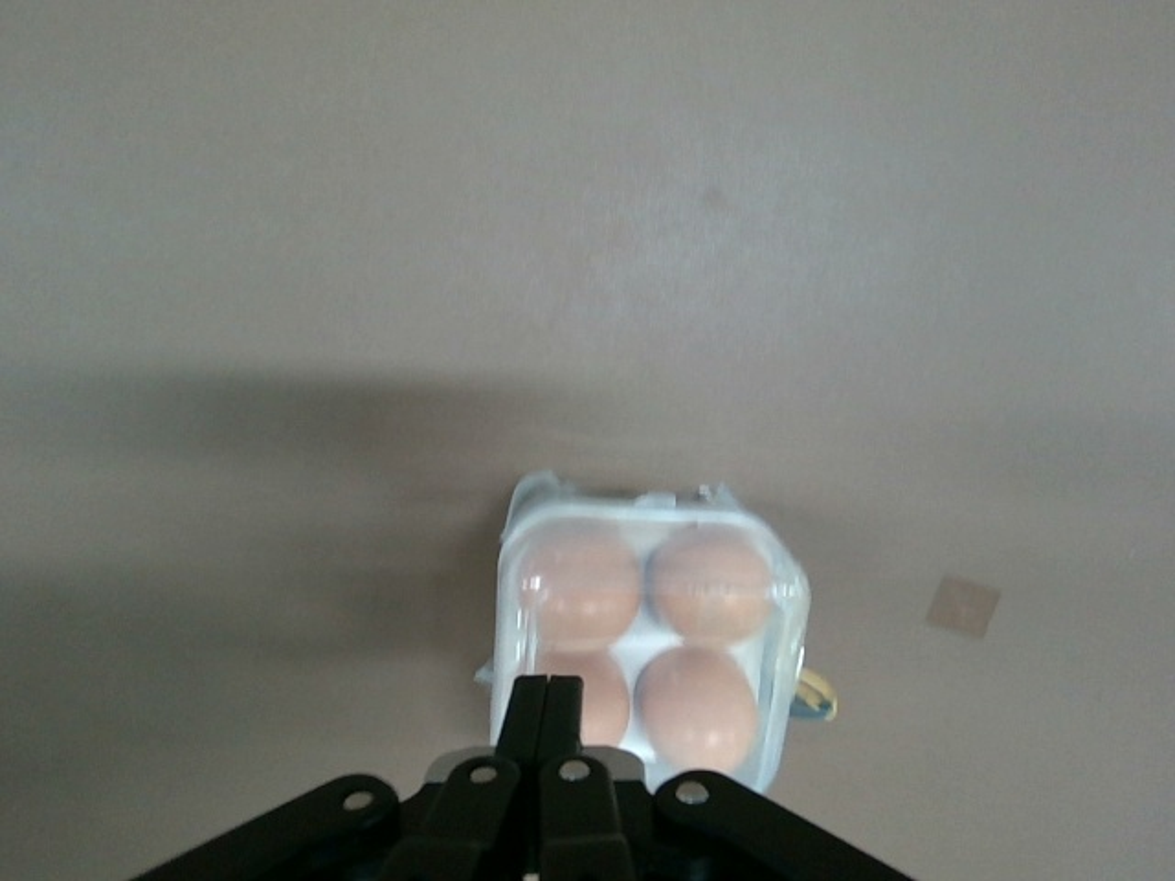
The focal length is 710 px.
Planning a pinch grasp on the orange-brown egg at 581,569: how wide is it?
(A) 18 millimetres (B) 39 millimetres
B
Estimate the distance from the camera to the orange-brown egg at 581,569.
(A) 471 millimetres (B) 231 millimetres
B
